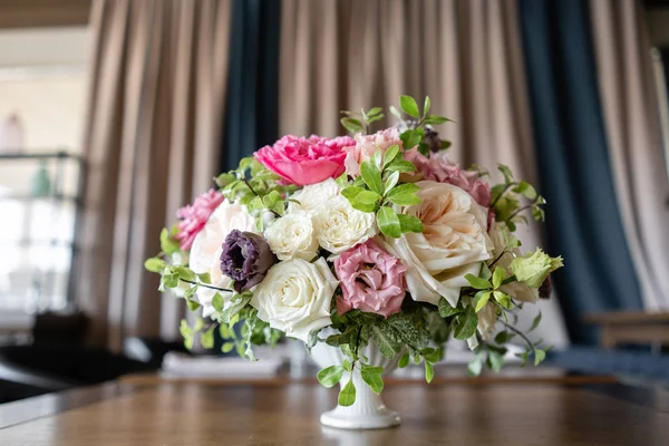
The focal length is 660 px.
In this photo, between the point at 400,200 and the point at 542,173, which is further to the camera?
the point at 542,173

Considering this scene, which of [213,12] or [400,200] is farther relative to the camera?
[213,12]

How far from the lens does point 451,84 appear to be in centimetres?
393

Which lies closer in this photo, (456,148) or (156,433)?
(156,433)

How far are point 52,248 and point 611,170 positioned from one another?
128 inches

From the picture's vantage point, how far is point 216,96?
4027 millimetres

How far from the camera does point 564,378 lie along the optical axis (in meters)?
1.58

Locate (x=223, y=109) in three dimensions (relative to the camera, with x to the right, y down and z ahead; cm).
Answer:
(-68, -70, 404)

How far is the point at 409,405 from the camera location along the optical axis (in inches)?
43.9

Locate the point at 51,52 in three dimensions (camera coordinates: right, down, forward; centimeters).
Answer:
(-205, -123, 476)

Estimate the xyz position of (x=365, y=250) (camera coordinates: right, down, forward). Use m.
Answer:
(0.04, 0.03, 0.75)

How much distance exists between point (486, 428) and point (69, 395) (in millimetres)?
822

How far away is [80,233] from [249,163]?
340 centimetres

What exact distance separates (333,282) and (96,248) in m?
3.46

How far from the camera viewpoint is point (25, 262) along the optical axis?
4.04 metres

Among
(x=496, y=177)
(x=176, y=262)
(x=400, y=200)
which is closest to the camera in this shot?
(x=400, y=200)

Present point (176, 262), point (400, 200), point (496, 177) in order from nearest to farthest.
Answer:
point (400, 200) < point (176, 262) < point (496, 177)

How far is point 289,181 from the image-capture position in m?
0.84

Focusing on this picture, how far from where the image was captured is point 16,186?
4.06m

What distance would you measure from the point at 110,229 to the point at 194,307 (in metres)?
3.24

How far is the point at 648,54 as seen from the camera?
3900 millimetres

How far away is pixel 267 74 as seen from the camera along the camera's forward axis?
4.12 metres

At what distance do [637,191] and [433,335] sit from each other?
3130mm
